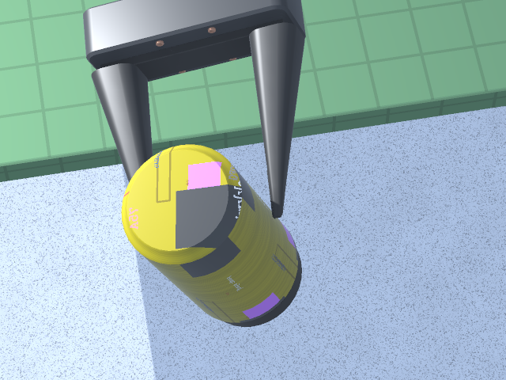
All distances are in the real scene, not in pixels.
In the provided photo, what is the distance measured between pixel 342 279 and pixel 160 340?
0.232m

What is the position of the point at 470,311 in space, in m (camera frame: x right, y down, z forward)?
(0.260, 0.146, 2.229)

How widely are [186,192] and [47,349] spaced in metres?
1.199

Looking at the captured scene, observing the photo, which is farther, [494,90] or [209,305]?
[494,90]

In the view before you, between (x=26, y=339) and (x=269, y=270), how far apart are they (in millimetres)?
1164

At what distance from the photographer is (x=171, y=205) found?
1.043 m

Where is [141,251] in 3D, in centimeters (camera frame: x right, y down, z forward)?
(-6.3, 3.4, 104.4)

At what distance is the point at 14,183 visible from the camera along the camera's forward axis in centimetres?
231.5

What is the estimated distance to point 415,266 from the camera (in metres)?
2.257

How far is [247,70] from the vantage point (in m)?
1.546

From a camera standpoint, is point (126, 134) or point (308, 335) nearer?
point (126, 134)

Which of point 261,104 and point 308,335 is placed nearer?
point 261,104

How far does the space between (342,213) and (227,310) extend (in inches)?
46.85

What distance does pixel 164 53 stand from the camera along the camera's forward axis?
1147mm

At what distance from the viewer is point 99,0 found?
62.23 inches

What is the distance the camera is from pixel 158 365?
2199 mm

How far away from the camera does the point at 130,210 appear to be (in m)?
1.050
